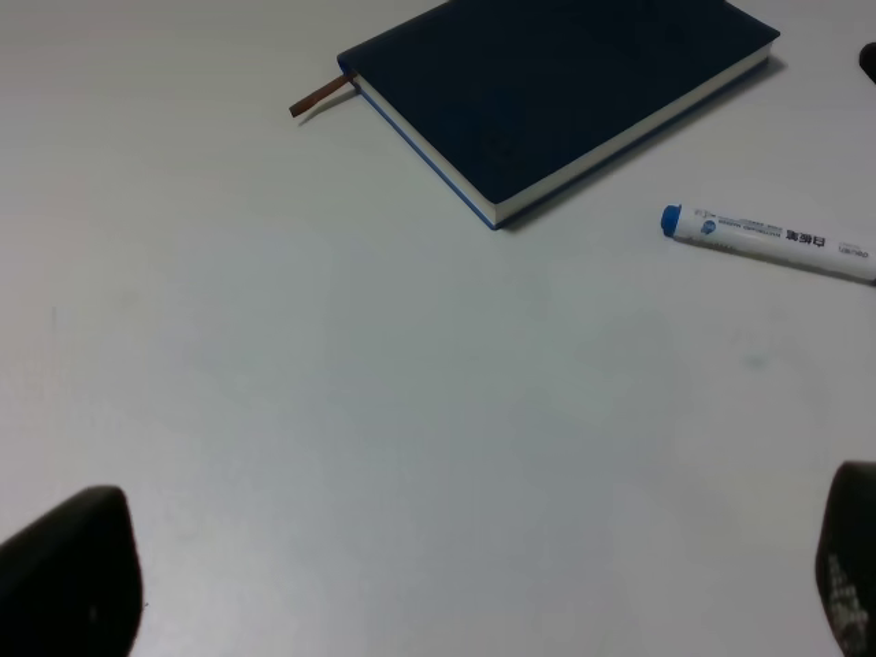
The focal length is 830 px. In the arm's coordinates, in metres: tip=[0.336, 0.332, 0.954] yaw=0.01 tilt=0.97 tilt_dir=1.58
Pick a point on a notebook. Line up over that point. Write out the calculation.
Notebook: at (549, 89)
Going straight down, the gripper lands: below the picture
Error right in the picture ≈ 0.059 m
Error up in the picture ≈ 0.331 m
Picture right, in the arm's axes = (cos(yaw), sin(yaw)) = (cos(0.01), sin(0.01)) = (1.000, 0.010)
Picture up, in the arm's axes = (-sin(yaw), cos(yaw)) = (-0.010, 1.000)
Move = error right × picture right + error up × picture up = 0.059 × (1.000, 0.010) + 0.331 × (-0.010, 1.000) = (0.056, 0.332) m
New position = tip + move = (0.336, 0.332) + (0.056, 0.332) = (0.392, 0.664) m
Length of the move = √(0.056² + 0.332²) = 0.337 m
Already lined up (within 0.02 m)? 0.337 ≥ 0.02, so no
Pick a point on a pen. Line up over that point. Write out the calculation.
Pen: at (768, 240)
Going straight down, the gripper lands: below the picture
Error right in the picture ≈ 0.161 m
Error up in the picture ≈ 0.223 m
Picture right, in the arm's axes = (cos(yaw), sin(yaw)) = (cos(0.01), sin(0.01)) = (1.000, 0.010)
Picture up, in the arm's axes = (-sin(yaw), cos(yaw)) = (-0.010, 1.000)
Move = error right × picture right + error up × picture up = 0.161 × (1.000, 0.010) + 0.223 × (-0.010, 1.000) = (0.159, 0.225) m
New position = tip + move = (0.336, 0.332) + (0.159, 0.225) = (0.495, 0.557) m
Length of the move = √(0.159² + 0.225²) = 0.276 m
Already lined up (within 0.02 m)? 0.276 ≥ 0.02, so no
